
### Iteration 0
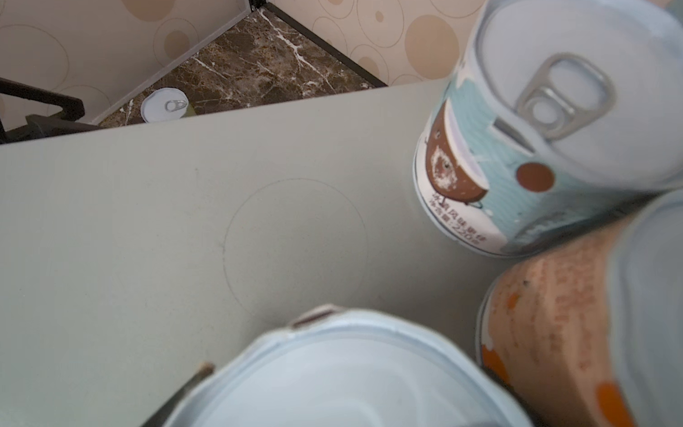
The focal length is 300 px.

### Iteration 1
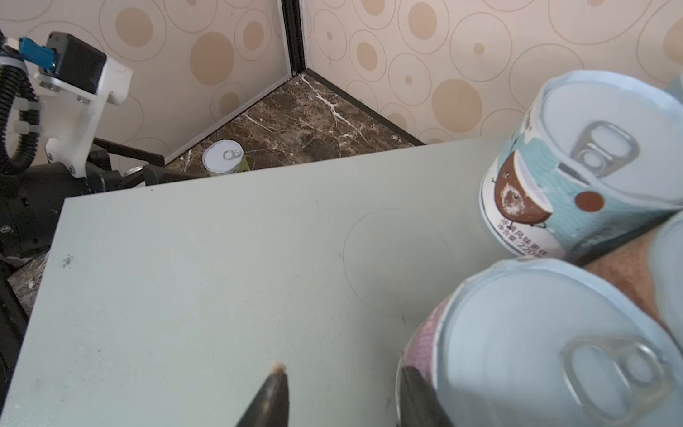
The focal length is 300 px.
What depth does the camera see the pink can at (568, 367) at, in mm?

Roughly 86 mm.

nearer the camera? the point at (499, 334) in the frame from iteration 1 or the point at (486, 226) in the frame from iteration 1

Looks like the point at (499, 334) in the frame from iteration 1.

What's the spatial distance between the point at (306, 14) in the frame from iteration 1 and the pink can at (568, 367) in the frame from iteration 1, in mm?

Roughly 803 mm in a straight line.

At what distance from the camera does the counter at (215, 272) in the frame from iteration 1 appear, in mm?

162 mm.

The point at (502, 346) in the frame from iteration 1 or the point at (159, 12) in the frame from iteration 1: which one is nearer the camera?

That's the point at (502, 346) in the frame from iteration 1.

